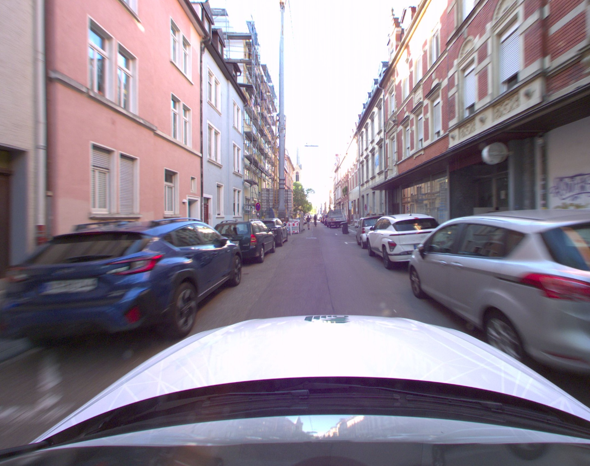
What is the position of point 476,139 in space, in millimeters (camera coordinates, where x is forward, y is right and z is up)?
(6941, 5146, 2610)

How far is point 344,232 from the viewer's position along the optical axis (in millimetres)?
24073

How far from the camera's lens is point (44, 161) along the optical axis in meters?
6.63

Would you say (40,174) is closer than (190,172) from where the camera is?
Yes

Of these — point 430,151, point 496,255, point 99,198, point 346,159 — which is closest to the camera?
point 496,255

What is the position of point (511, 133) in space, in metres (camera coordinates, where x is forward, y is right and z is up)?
(6.05, 5.45, 2.47)

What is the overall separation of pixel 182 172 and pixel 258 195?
1689 cm

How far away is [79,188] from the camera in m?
7.46

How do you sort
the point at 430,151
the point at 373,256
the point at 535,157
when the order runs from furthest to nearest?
1. the point at 430,151
2. the point at 373,256
3. the point at 535,157

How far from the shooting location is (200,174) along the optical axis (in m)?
15.0

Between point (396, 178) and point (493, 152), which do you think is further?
point (396, 178)

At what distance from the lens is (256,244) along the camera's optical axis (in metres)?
9.04

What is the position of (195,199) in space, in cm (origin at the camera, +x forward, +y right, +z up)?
(1493, -520, 180)

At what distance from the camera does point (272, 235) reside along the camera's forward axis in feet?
37.9

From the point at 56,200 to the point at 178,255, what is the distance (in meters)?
5.22

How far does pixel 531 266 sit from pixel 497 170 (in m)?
9.85

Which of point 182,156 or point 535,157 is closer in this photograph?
point 535,157

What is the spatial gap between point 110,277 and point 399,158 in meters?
17.4

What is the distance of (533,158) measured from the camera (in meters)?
6.28

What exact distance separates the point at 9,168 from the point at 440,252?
28.9 feet

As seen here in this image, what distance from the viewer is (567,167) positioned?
541 cm

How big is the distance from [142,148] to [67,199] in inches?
137

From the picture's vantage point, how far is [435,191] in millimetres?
13262
